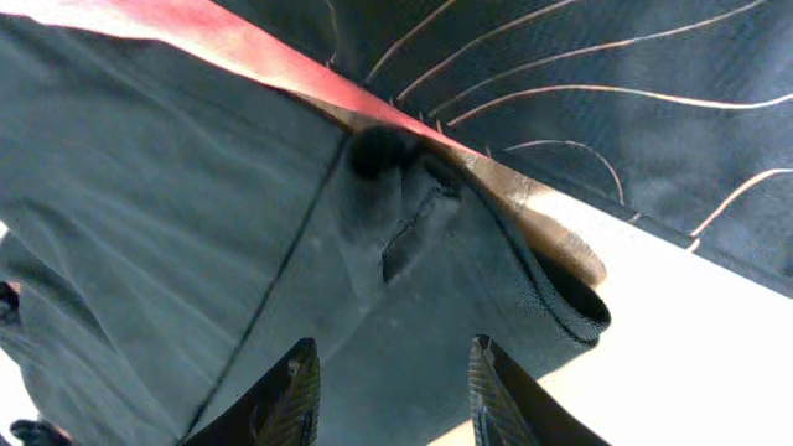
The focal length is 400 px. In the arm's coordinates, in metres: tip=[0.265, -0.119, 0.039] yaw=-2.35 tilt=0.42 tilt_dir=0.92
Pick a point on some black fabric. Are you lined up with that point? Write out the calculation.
Black fabric: pixel (684, 150)
Where the gripper would land: (456, 258)
Error right in the picture ≈ 0.053 m
Error up in the picture ≈ 0.047 m
Picture right, in the arm's axes = (cos(yaw), sin(yaw)) = (cos(-2.35), sin(-2.35)) = (-0.703, -0.711)
Picture up, in the arm's axes = (-sin(yaw), cos(yaw)) = (0.711, -0.703)
Move = error right * picture right + error up * picture up = 0.053 * (-0.703, -0.711) + 0.047 * (0.711, -0.703) = (-0.004, -0.071) m
Goal = tip + move = (0.265, -0.119) + (-0.004, -0.071) = (0.261, -0.190) m
Distance to move = sqrt((-0.004)^2 + (-0.071)^2) = 0.071 m
Lined up (within 0.02 m)? 0.071 >= 0.02, so no
